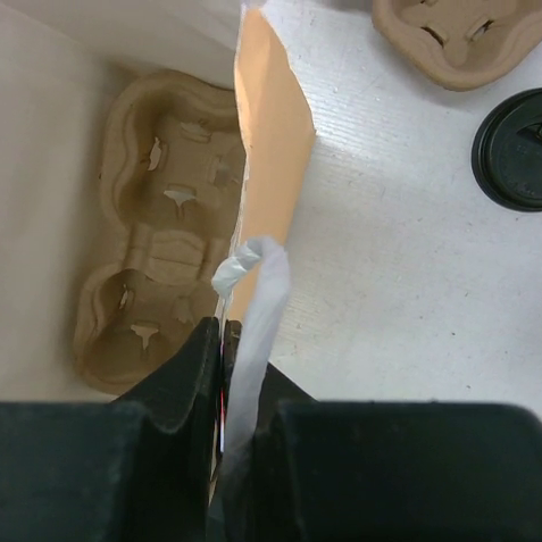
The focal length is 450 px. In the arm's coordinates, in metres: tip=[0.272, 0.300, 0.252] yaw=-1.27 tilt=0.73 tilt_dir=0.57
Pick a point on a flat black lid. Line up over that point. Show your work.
Flat black lid: at (536, 133)
Where the gripper would land: (289, 245)
Gap right in the picture ~ 0.178 m
Gap up in the picture ~ 0.089 m
Picture right, in the arm's axes = (cos(yaw), sin(yaw)) = (cos(-1.27), sin(-1.27)) = (0.296, -0.955)
Picture up, in the arm's axes = (-sin(yaw), cos(yaw)) = (0.955, 0.296)
Move = gap right * picture right + gap up * picture up = 0.178 * (0.296, -0.955) + 0.089 * (0.955, 0.296) = (0.138, -0.144) m
Goal = tip + move = (0.272, 0.300) + (0.138, -0.144) = (0.410, 0.156) m
Distance to move = sqrt(0.138**2 + (-0.144)**2) = 0.199 m
Lined up to begin with (within 0.02 m)? 0.199 >= 0.02, so no
